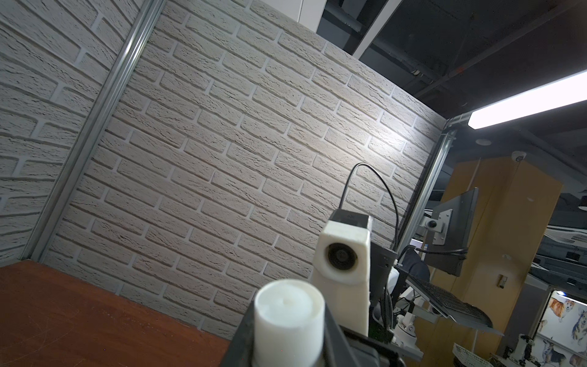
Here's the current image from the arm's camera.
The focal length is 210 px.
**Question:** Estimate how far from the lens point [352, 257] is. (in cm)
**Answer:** 13.9

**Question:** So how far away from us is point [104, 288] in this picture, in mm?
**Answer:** 628

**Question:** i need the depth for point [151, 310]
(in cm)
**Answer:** 58.9

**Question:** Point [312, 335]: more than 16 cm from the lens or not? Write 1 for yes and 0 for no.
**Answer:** 0

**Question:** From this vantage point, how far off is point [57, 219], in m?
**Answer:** 0.594

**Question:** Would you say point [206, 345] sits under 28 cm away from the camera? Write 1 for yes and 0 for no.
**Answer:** 0

